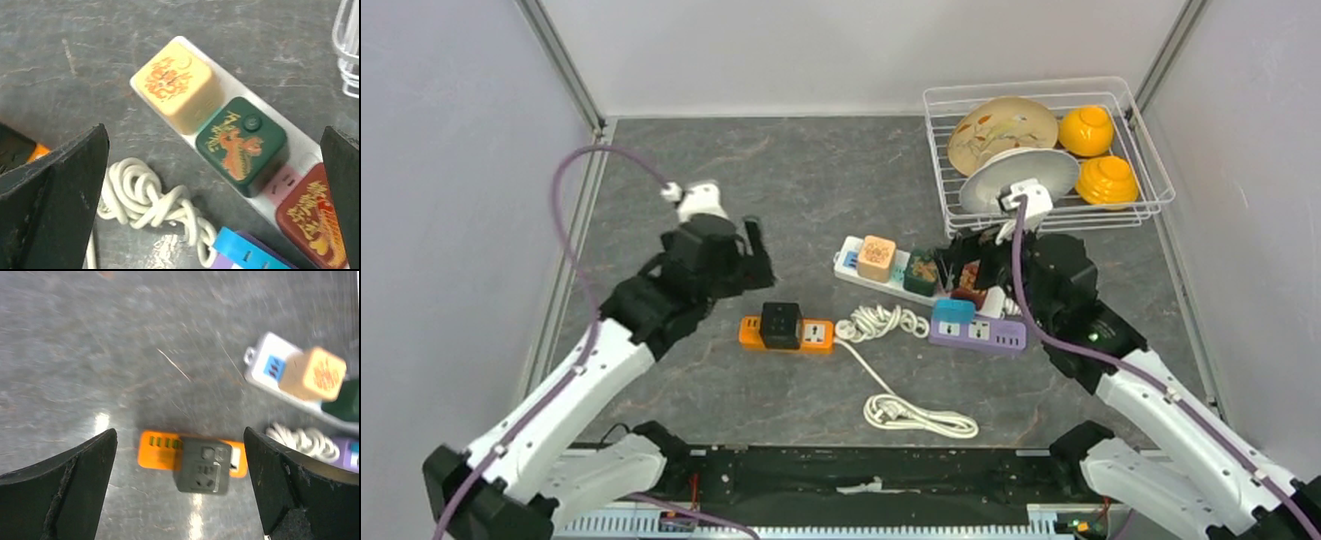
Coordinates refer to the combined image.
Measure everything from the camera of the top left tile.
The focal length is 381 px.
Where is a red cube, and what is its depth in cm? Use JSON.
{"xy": [318, 214], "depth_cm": 25.5}
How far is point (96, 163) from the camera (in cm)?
13.6
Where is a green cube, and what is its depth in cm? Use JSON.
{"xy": [241, 139], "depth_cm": 29.0}
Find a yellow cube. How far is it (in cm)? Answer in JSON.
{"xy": [174, 84], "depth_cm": 32.4}
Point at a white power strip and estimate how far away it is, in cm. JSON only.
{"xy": [276, 182], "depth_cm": 32.6}
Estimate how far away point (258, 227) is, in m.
0.343
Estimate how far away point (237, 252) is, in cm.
25.0
